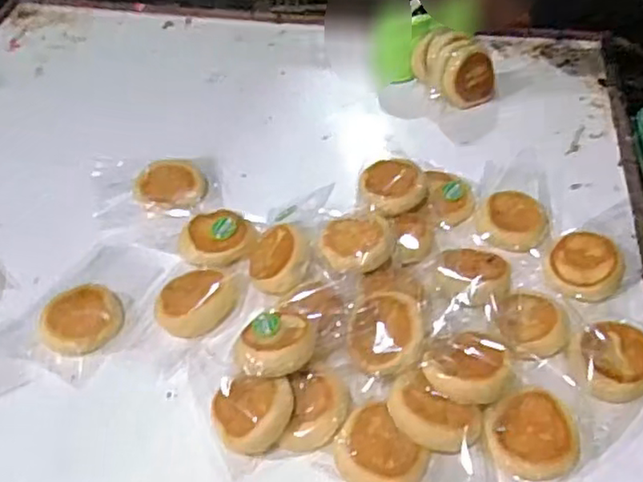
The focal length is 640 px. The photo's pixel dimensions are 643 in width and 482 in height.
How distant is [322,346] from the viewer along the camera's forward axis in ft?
2.475

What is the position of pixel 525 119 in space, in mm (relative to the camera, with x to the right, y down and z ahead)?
(327, -194, 1013)

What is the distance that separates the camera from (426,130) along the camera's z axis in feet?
3.417

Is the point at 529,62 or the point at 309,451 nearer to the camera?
the point at 309,451

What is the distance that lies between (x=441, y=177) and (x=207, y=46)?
57.8 centimetres

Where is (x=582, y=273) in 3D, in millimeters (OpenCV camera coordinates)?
(323, 40, 776)

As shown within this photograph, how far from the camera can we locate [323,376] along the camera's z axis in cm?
70.2

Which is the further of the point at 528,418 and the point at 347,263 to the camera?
the point at 347,263

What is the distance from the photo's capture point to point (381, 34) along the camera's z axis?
42.73 inches

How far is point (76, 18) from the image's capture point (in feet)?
4.414

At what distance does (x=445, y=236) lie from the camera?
0.857 m

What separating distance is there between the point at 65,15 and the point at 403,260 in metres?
0.951

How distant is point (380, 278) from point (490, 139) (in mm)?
369

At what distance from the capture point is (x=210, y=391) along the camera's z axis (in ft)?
2.463

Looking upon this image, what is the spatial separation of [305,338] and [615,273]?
39.5cm

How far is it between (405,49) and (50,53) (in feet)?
2.215

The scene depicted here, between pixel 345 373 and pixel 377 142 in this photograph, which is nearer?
pixel 345 373

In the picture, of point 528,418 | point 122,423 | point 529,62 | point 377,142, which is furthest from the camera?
point 529,62

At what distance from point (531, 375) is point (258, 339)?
310 mm

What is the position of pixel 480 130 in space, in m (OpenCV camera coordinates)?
(0.256, -0.178, 1.023)

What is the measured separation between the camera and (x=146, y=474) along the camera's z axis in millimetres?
693

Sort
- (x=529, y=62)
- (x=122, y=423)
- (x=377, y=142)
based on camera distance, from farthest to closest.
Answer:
(x=529, y=62)
(x=377, y=142)
(x=122, y=423)

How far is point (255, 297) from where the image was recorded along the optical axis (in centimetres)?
81.9
